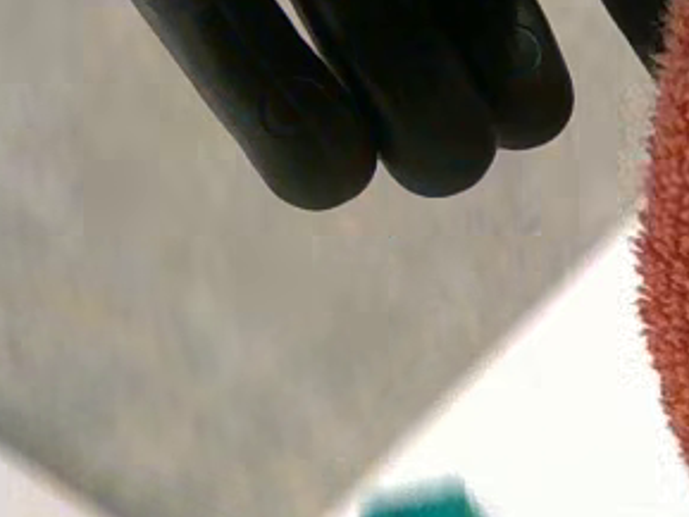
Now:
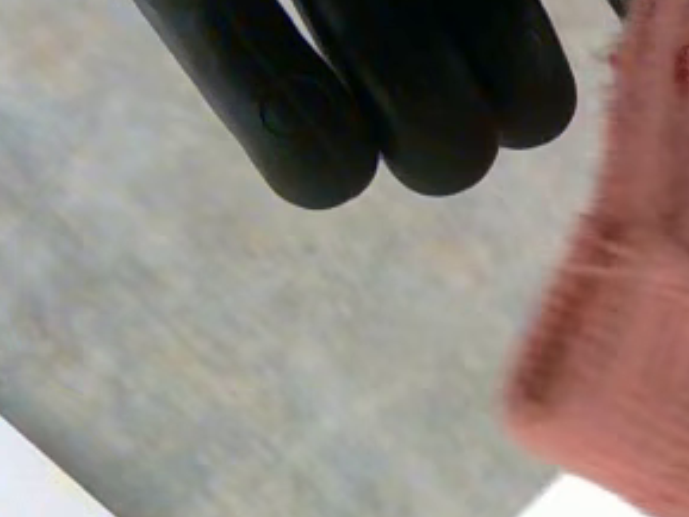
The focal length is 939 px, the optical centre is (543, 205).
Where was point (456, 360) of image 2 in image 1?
[349, 306]
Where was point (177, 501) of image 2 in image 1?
[83, 444]
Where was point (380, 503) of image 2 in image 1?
[280, 436]
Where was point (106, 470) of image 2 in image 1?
[10, 421]
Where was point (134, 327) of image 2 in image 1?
[30, 288]
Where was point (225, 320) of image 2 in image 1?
[121, 277]
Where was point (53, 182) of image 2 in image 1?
out of view
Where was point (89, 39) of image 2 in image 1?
out of view
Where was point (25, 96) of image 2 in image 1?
out of view
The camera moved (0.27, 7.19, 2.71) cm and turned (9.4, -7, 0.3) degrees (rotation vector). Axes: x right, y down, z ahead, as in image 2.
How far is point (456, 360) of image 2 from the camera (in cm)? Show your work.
Same point in image 1: (349, 306)
Lens distortion: small
With the camera's turn undone = (349, 306) rotated by (-9.4, 7, -0.3) degrees = (463, 464)
Parallax in y = 464 - 360 = 104 px
Pixels from centre = 464 - 205 = 259 px
Depth = (focal length * move down - pixels from centre * move ahead) / parallax = (939 * 7.19 - 259 * 2.71) / 104 = (6751.41 - 701.89) / 104 = 6049.52 / 104 = 58.2 cm
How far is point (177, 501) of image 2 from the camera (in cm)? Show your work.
Same point in image 1: (83, 444)
Lens distortion: small
With the camera's turn undone = (83, 444) rotated by (-9.4, 7, -0.3) degrees = (199, 602)
Parallax in y = 602 - 501 = 101 px
Pixels from centre = 602 - 205 = 397 px
Depth = (focal length * move down - pixels from centre * move ahead) / parallax = (939 * 7.19 - 397 * 2.71) / 101 = (6751.41 - 1075.87) / 101 = 5675.54 / 101 = 56.2 cm
